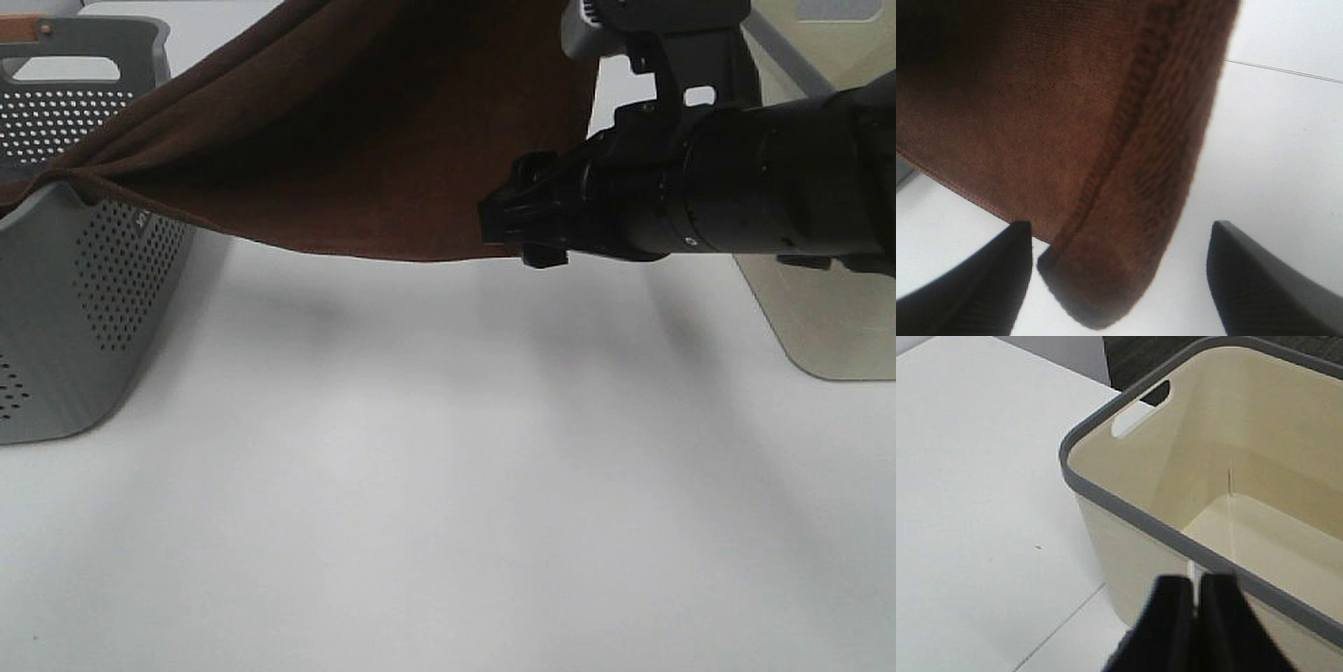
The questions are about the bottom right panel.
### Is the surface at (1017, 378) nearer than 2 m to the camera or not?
Yes

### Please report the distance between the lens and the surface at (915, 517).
83.7 cm

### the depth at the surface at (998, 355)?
108.7 cm

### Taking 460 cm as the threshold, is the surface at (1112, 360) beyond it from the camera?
No

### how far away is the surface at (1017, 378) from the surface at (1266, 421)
47.9 cm

